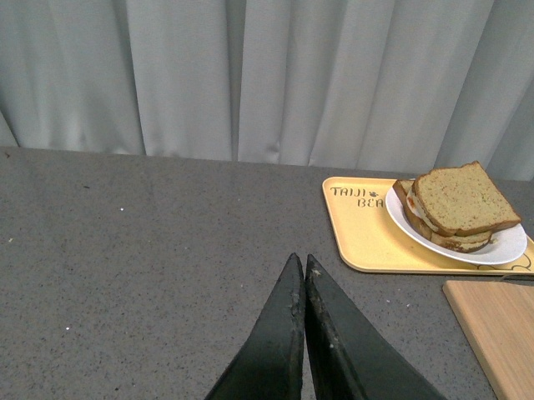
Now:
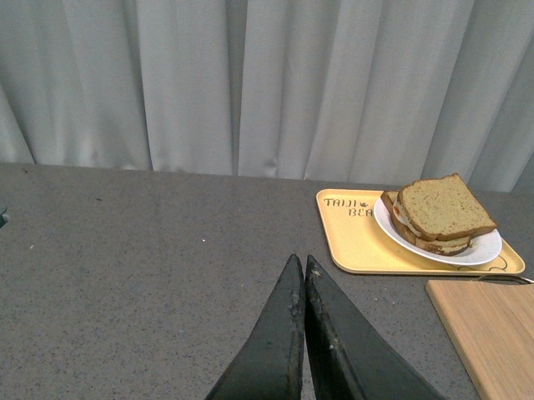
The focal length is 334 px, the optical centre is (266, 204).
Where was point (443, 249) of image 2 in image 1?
[462, 245]
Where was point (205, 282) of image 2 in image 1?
[201, 281]
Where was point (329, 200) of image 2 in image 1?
[336, 189]
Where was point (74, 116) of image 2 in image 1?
[59, 95]
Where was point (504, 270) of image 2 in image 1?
[528, 269]
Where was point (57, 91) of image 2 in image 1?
[39, 67]
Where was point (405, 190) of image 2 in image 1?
[421, 180]
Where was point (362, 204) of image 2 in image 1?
[372, 194]
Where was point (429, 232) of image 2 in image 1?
[447, 227]
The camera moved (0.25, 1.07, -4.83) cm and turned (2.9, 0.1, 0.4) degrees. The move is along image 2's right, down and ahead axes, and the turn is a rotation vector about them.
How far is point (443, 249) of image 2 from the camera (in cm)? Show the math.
In image 1: (462, 245)
Lens distortion: small
Without the rotation = (462, 245) rotated by (-2.9, -0.1, -0.4) degrees = (463, 261)
Shift in x = 463 - 443 = 20 px
Pixels from centre = 463 - 266 = 197 px
Depth = (focal length × move right - pixels from centre × move ahead) / shift = (334 × 0.25 - 197 × (-4.83)) / 20 = (83.5 - (-951.51)) / 20 = 1035.01 / 20 = 51.8 cm
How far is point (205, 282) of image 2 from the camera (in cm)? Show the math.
In image 1: (201, 281)
Lens distortion: small
Without the rotation = (201, 281) rotated by (-2.9, -0.1, -0.4) degrees = (200, 300)
Shift in y = 300 - 282 = 18 px
Pixels from centre = 300 - 204 = 96 px
Depth = (focal length × move down - pixels from centre × move ahead) / shift = (334 × 1.07 - 96 × (-4.83)) / 18 = (357.38 - (-463.68)) / 18 = 821.06 / 18 = 45.6 cm
